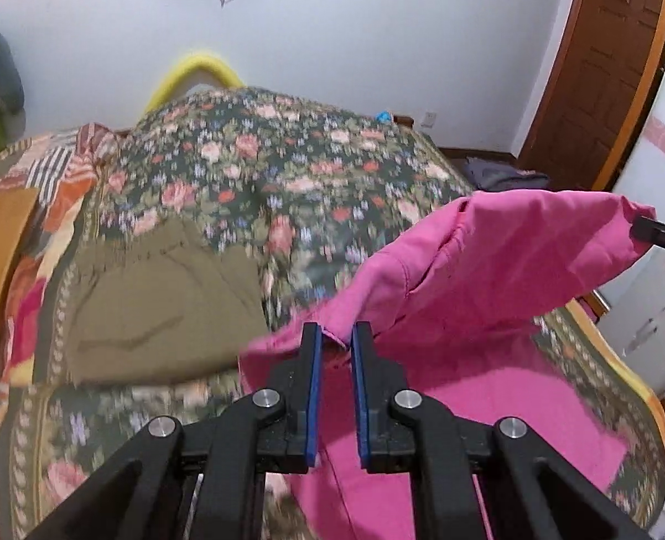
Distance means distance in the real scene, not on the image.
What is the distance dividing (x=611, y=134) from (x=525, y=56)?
75.3 cm

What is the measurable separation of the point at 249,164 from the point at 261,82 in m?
1.020

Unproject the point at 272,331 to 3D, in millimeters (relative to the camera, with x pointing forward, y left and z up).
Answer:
(335, 60, -62)

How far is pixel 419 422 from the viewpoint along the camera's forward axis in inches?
2.85

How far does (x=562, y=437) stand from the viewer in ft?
0.783

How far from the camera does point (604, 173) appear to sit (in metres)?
1.011

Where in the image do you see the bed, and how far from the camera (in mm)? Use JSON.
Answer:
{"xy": [280, 177], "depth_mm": 535}

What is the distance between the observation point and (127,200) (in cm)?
48.5

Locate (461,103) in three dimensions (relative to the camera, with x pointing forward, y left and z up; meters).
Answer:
(1.781, -0.786, 0.999)

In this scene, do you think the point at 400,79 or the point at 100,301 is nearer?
the point at 100,301

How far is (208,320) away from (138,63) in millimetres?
1352

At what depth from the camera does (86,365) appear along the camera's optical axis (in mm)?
241

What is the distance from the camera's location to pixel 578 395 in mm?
309

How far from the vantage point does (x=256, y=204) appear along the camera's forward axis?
481mm

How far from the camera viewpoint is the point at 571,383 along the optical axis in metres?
0.330

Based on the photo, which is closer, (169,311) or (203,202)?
(169,311)

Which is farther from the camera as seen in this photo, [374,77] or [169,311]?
[374,77]

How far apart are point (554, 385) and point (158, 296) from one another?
42.5cm
